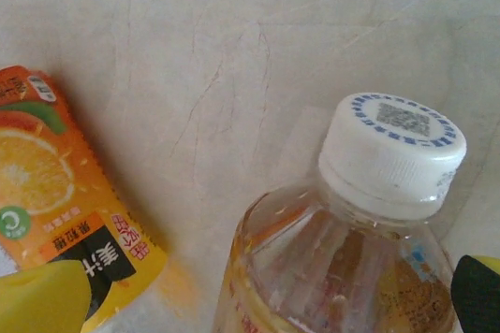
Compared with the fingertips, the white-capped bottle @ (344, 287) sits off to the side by 1.7 cm right.
